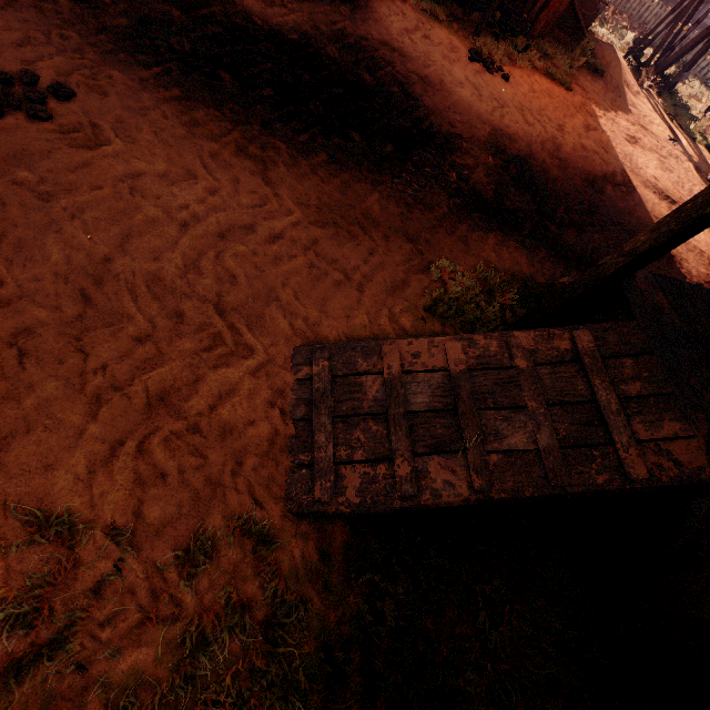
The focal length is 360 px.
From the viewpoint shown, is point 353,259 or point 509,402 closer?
point 509,402

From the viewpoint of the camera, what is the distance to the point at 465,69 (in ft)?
19.9

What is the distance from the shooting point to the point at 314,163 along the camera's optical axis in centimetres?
345

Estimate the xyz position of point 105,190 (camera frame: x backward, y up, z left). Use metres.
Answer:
(-2.48, 1.15, 1.74)

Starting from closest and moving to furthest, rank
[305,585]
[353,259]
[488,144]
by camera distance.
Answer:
1. [305,585]
2. [353,259]
3. [488,144]

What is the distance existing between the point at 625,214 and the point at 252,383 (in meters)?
6.66

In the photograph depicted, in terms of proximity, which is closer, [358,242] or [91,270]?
[91,270]

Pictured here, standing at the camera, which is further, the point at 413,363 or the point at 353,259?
the point at 353,259

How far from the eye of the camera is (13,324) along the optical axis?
1929mm

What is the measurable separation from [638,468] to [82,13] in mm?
5631

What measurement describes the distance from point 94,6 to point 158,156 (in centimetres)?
197

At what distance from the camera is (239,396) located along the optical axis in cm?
219

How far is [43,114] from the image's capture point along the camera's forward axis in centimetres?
254

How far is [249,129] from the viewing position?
3324mm

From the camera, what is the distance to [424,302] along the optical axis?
3.15 meters

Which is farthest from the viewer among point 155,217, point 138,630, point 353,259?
point 353,259

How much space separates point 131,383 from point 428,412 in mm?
1777

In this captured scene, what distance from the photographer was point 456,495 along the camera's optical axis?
2.02 meters

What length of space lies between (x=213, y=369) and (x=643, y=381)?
273 centimetres

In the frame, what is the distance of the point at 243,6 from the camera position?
4.28 metres

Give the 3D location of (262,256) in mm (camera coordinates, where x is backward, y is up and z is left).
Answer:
(-2729, 755, 712)

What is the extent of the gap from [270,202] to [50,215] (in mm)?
1489

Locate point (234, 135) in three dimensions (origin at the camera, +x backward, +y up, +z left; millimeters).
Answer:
(-3203, 1977, 1086)
